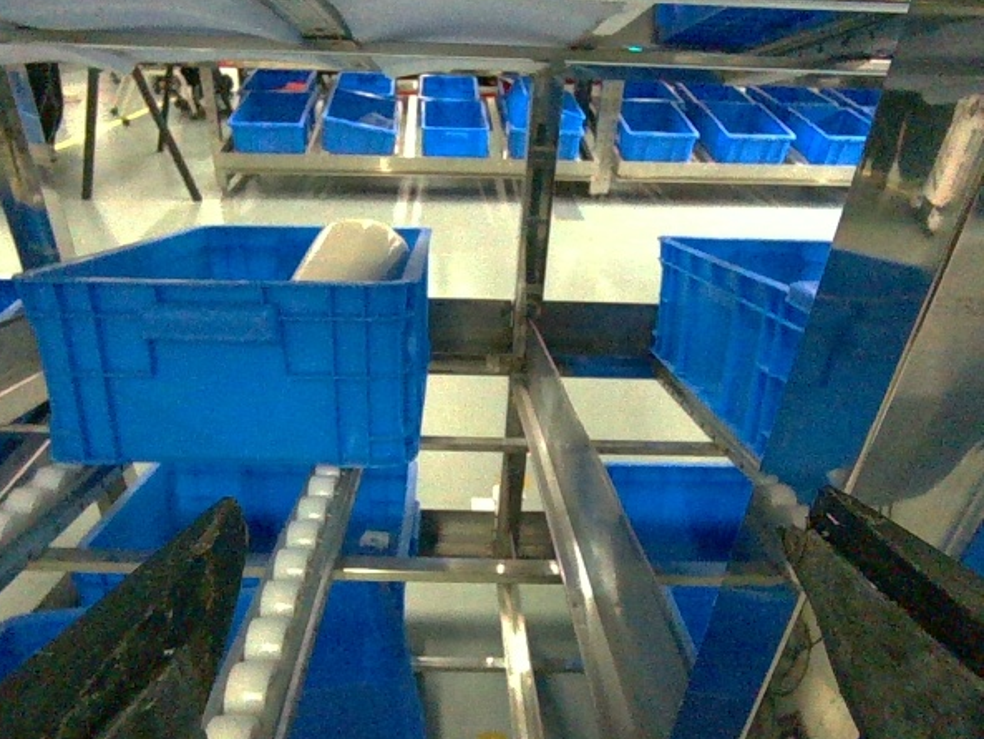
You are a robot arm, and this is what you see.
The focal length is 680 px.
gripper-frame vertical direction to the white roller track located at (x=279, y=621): Down
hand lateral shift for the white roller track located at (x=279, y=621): Left: 0.121 metres
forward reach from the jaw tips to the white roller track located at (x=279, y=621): 0.197 metres
